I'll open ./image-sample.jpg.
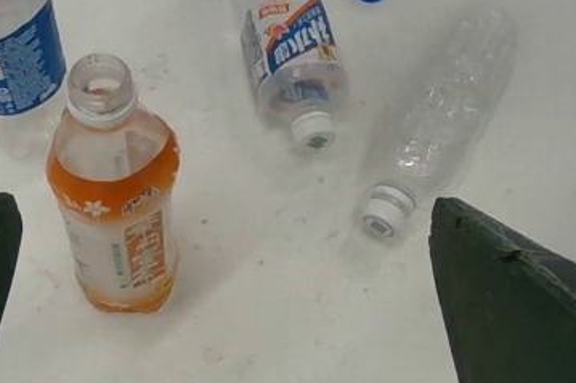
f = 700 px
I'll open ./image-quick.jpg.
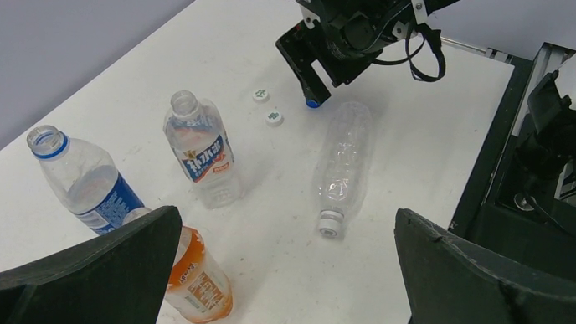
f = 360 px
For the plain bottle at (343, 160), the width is 7.7 cm.
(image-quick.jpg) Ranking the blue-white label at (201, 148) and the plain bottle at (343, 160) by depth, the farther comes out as the plain bottle.
